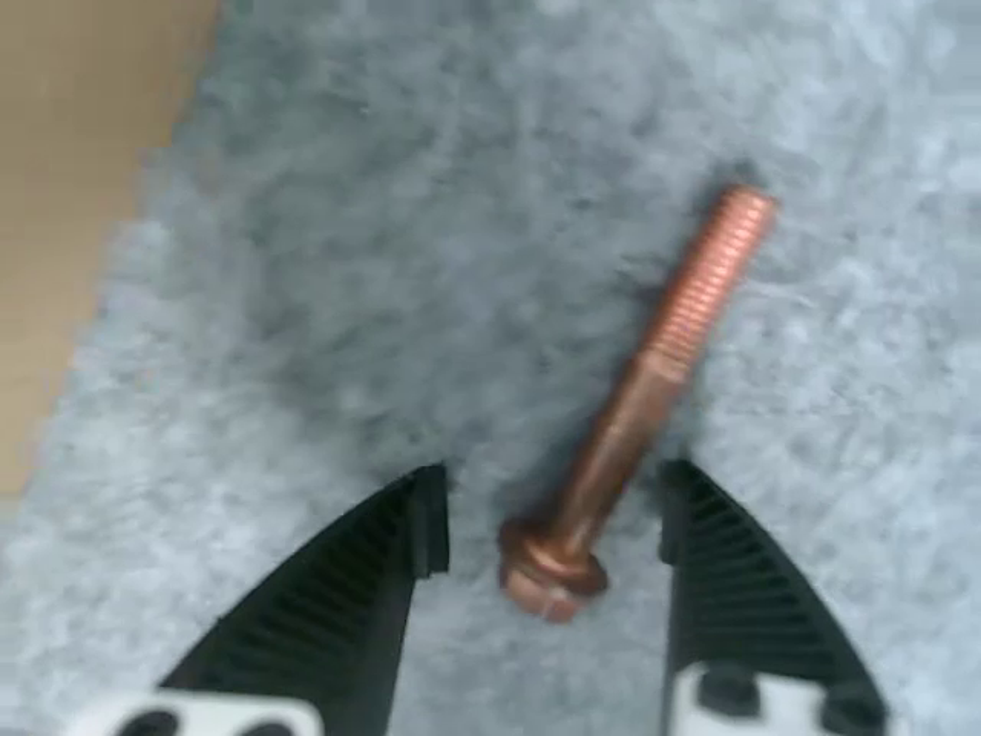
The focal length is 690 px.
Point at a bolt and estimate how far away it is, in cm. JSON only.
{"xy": [644, 385], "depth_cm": 10.9}
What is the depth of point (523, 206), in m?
0.110
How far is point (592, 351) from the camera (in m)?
0.117
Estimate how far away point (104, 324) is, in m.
0.117
